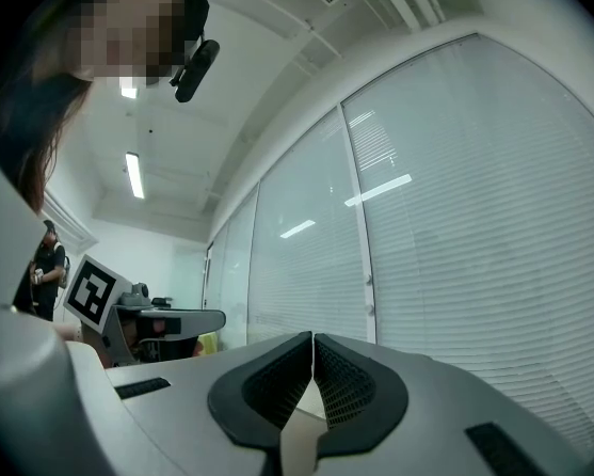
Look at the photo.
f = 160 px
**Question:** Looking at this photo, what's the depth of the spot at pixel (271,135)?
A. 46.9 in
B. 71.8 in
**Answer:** B

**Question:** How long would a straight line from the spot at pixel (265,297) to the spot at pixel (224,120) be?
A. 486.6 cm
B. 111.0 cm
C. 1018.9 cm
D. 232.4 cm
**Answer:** D

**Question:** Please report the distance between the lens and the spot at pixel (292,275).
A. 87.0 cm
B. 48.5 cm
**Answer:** A

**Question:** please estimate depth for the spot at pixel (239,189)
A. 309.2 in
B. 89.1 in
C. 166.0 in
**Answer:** B

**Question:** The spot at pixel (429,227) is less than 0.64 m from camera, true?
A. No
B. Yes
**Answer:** B

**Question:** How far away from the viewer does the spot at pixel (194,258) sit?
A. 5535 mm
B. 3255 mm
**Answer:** B

